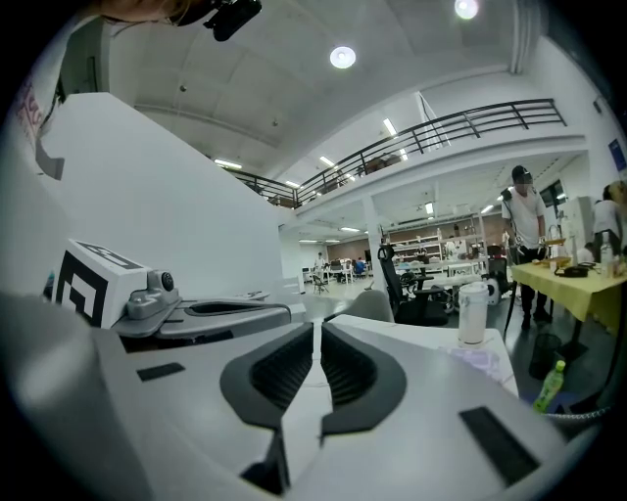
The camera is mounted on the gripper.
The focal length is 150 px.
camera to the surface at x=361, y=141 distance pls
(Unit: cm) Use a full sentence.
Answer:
In camera coordinates, the surface at x=361, y=141 has a depth of 471.6 centimeters.
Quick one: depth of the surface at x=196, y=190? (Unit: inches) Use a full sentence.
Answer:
The depth of the surface at x=196, y=190 is 54.3 inches.
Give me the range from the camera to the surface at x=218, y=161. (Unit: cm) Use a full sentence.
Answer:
The depth of the surface at x=218, y=161 is 487.4 centimeters.
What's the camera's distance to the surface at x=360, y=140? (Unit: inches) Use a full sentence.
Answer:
In this image, the depth of the surface at x=360, y=140 is roughly 184.0 inches.
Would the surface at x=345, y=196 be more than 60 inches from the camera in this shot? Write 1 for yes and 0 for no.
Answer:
1
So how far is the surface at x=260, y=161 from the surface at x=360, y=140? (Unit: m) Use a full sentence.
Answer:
The 3D distance between the surface at x=260, y=161 and the surface at x=360, y=140 comes to 4.012 meters.
